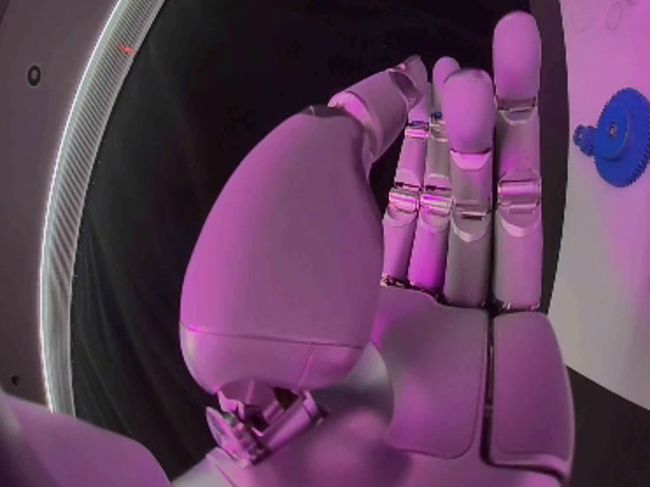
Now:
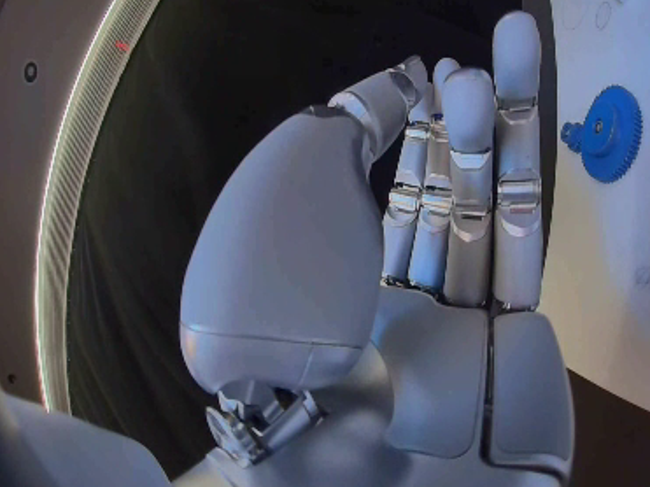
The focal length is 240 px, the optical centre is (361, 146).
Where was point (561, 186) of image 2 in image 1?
[573, 189]
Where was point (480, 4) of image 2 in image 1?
[485, 4]
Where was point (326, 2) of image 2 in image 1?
[330, 3]
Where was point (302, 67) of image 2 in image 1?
[306, 69]
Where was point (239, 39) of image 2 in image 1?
[242, 41]
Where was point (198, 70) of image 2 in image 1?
[201, 73]
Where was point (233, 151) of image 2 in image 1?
[237, 154]
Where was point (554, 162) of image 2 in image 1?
[565, 164]
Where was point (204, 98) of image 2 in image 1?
[207, 101]
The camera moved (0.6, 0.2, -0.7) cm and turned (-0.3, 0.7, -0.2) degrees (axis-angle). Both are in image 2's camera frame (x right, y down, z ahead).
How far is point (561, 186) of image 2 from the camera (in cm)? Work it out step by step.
In image 1: (573, 189)
Lens distortion: too large to triangulate
Depth by eye ≈ 18.3 cm
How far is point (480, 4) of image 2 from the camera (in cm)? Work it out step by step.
In image 1: (485, 4)
Lens distortion: too large to triangulate
Depth by eye ≈ 59.8 cm
